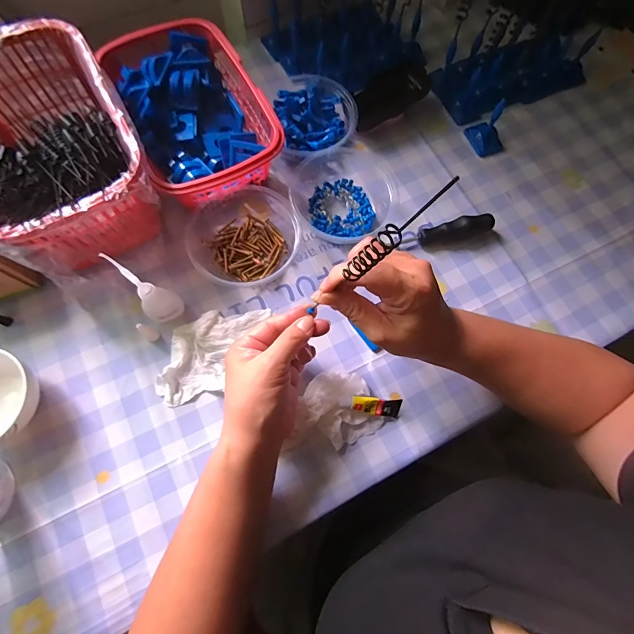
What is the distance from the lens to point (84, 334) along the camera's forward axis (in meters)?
0.381

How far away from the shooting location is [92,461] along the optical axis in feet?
1.127

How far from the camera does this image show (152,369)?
1.222 ft

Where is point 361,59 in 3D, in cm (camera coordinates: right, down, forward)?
(5.9, -33.9, 47.8)

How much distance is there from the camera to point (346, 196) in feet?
1.421

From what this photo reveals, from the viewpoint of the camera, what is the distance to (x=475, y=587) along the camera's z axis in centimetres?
22.6

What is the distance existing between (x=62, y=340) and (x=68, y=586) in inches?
8.78

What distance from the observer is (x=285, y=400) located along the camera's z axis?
292 millimetres

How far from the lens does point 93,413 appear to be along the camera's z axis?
0.357 m

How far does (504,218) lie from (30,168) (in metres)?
0.498

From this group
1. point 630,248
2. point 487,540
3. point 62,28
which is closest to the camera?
point 487,540

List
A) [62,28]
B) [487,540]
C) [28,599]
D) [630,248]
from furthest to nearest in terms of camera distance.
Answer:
[630,248] > [62,28] > [28,599] > [487,540]

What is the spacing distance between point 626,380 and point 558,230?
0.656 feet

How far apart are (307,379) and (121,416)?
0.187m

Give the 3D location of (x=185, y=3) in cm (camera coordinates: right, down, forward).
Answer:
(-18.5, -44.0, 51.0)

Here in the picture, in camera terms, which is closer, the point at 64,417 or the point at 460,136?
the point at 64,417

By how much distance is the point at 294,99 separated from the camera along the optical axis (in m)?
0.439

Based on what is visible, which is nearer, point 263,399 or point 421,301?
point 421,301

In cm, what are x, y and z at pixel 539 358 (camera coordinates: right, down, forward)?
(19.0, 3.5, 31.0)

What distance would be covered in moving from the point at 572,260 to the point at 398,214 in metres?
0.208

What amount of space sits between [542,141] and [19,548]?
2.356ft

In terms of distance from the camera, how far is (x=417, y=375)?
0.378 m

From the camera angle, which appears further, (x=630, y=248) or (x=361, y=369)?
(x=630, y=248)
